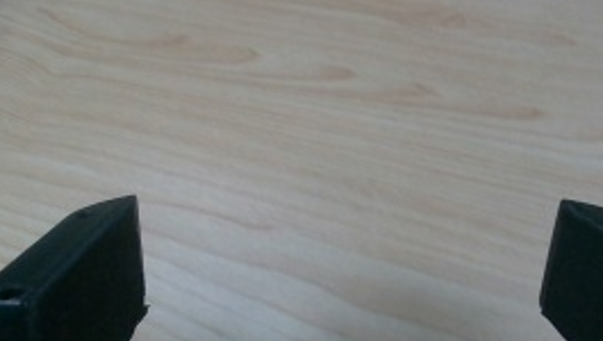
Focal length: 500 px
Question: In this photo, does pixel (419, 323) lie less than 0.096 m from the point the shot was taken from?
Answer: no

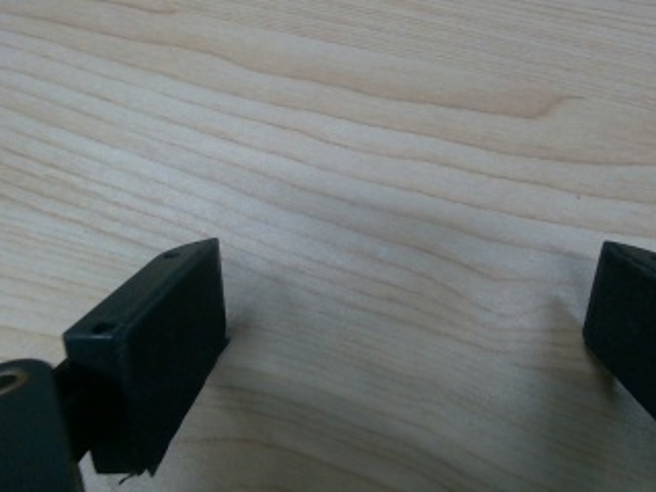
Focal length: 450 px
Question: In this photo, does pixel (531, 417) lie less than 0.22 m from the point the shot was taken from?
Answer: yes

